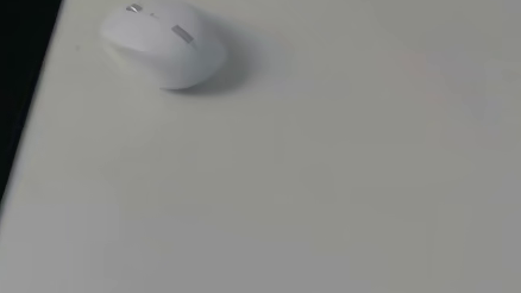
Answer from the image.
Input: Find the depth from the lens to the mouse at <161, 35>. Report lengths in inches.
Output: Approx. 19.0 in.
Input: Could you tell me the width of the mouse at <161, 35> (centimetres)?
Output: Approx. 7.4 cm.
